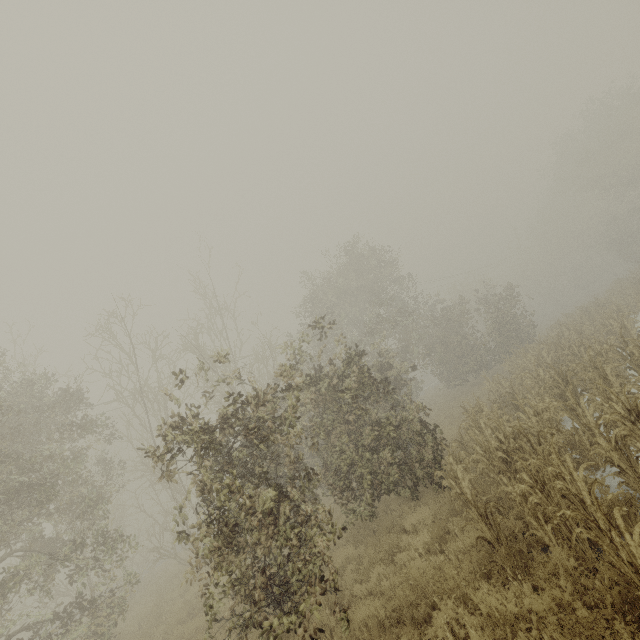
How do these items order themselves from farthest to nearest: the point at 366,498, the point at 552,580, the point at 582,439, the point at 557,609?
1. the point at 366,498
2. the point at 582,439
3. the point at 552,580
4. the point at 557,609

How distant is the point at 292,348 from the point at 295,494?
12.2 feet

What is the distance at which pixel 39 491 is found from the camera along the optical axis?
8.56 metres

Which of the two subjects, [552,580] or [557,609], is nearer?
[557,609]

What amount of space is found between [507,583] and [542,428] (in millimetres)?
3882

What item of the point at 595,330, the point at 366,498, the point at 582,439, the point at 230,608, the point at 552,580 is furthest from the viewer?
the point at 595,330

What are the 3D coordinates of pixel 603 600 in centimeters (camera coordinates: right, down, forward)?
(331, 328, 374)

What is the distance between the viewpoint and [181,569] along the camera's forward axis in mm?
16469

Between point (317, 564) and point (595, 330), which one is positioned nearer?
point (317, 564)

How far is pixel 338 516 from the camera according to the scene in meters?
11.2

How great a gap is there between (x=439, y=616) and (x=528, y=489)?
2.36 metres

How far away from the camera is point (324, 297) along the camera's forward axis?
2386cm

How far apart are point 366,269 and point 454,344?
326 inches

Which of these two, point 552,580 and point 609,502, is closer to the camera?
point 552,580

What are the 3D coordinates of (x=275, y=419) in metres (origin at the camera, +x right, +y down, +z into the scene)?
(-0.99, 2.21, 7.11)

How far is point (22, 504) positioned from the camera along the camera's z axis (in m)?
8.98

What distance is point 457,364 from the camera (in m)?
23.0

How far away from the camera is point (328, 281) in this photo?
23.7 meters

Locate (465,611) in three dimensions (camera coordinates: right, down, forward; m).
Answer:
(2.20, 4.40, 4.83)

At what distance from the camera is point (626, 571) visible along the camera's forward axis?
11.9ft

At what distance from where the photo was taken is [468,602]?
5.16 metres
